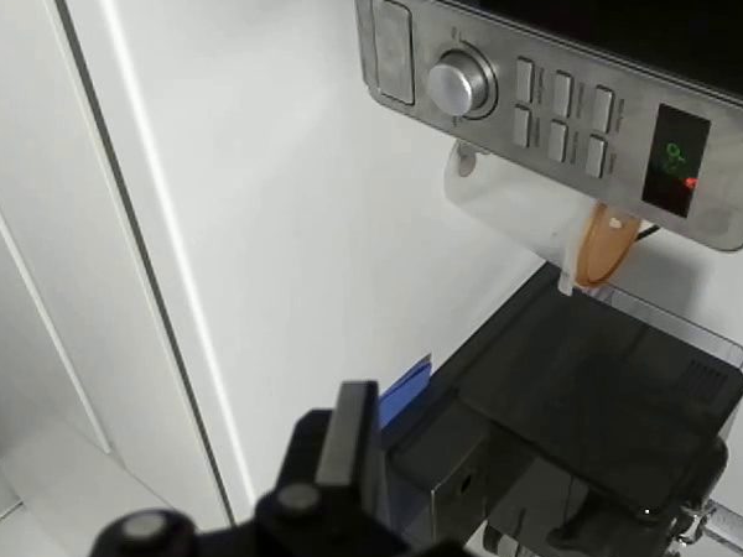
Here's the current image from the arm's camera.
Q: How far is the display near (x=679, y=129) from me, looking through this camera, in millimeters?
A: 394 mm or so.
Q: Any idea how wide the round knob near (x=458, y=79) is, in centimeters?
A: It's about 3.1 cm across.
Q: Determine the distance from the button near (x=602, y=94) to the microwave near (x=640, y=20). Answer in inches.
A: I get 1.6 in.
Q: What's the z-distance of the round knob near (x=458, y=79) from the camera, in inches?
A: The depth is 17.7 in.
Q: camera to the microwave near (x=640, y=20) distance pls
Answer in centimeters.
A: Estimated at 37.6 cm.
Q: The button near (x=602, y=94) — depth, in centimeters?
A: Approximately 40.8 cm.
